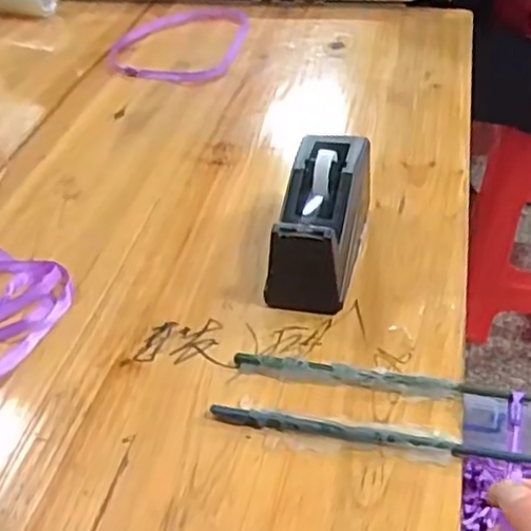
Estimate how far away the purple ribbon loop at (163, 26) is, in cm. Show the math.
Endpoints: (112, 46), (243, 45)
True span ≈ 17.0 cm
Span in the image = √((243 - 112)² + (46 - 45)²) = 131 px
Focal length ≈ 690 px
Depth = focal length · true span / span in the image = 690 · 17.0 / 131 = 89.5 cm
